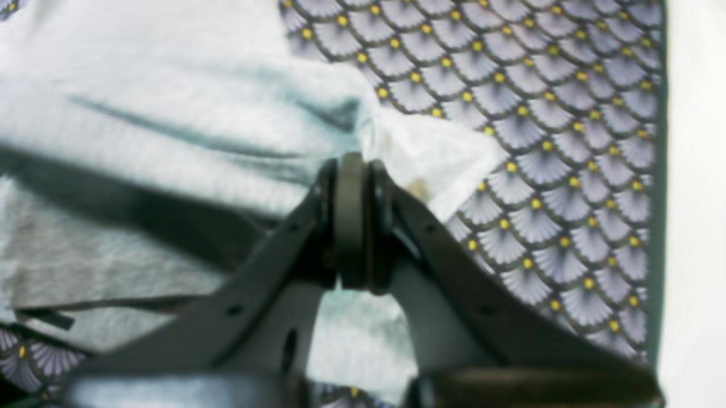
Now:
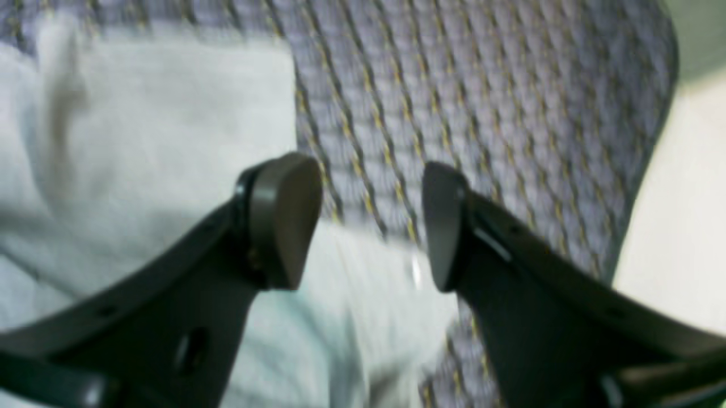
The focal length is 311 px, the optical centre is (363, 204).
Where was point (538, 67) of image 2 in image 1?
out of view
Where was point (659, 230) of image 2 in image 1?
[719, 107]
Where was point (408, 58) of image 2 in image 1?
out of view
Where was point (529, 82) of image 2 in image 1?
out of view
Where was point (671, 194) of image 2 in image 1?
[723, 65]
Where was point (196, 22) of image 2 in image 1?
out of view
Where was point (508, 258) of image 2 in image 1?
on the gripper
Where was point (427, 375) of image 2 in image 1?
hidden
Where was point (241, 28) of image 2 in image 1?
out of view
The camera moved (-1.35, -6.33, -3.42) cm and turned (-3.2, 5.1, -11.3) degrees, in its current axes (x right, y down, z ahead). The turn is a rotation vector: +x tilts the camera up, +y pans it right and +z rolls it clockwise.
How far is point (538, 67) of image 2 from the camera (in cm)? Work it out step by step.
Same point in image 1: out of view, so can't triangulate
Depth by eye ≈ 28.4 cm
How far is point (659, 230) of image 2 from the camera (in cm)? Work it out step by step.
Same point in image 1: (719, 107)
Lens distortion: too large to triangulate
Depth by eye ≈ 30.3 cm
